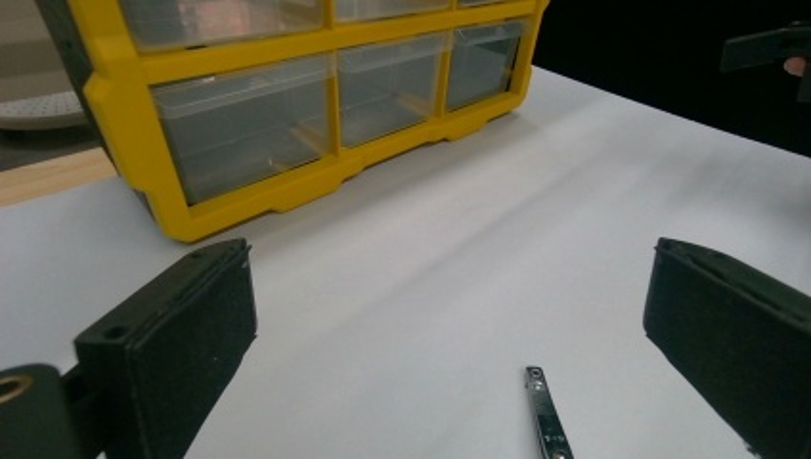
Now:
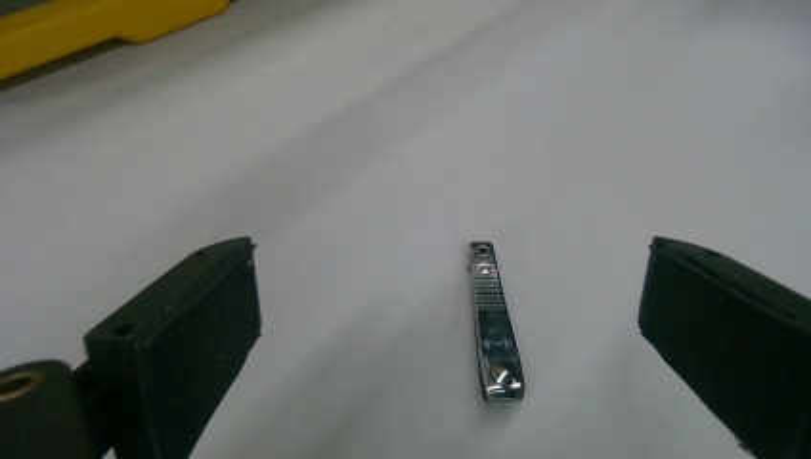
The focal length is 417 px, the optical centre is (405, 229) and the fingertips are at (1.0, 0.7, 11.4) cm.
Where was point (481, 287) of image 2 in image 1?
[537, 399]
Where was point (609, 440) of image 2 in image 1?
out of view
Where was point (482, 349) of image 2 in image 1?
[545, 443]
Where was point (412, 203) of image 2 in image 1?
[481, 336]
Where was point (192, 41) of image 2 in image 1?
[316, 211]
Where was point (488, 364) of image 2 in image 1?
[549, 453]
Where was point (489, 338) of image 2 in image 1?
[548, 435]
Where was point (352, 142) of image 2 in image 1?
[434, 290]
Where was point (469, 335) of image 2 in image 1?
[531, 434]
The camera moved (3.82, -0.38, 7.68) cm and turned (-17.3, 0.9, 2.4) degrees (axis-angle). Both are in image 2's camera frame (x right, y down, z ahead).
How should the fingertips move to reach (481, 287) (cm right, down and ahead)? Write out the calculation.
In image 1: (537, 399)
Lens distortion: small
With the camera's turn undone = (537, 399) rotated by (17.3, -0.9, -2.4) degrees = (525, 259)
Disparity in x = 525 - 481 = 44 px
Pixels from centre = 525 - 405 = 120 px
Depth = (focal length * move right - pixels from centre * move ahead) / disparity = (417 * 3.82 - 120 * 7.68) / 44 = (1592.94 - 921.6) / 44 = 671.34 / 44 = 15.3 cm
Right of the camera = (x - centre x) * depth / focal length = (481 - 405) * 15.3 / 417 = 2.8 cm
Down from the camera = (y - centre y) * depth / focal length = (287 - 229) * 15.3 / 417 = 2.1 cm
Offset = (right, down, depth) - fingertips = (2.8, 2.1, 15.3) - (1.0, 0.7, 11.4) = (1.8, 1.4, 3.9) cm
Between the fingers? no
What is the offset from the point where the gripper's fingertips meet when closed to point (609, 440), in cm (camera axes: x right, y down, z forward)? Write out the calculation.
In image 1: out of view, so can't triangulate
Estimated depth ≈ 12.9 cm
Right of the camera = (x - centre x) * depth / focal length = (609 - 405) * 12.9 / 417 = 6.3 cm
Down from the camera = (y - centre y) * depth / focal length = (440 - 229) * 12.9 / 417 = 6.5 cm
Offset = (right, down, depth) - fingertips = (6.3, 6.5, 12.9) - (1.0, 0.7, 11.4) = (5.3, 5.8, 1.5) cm
Between the fingers? no
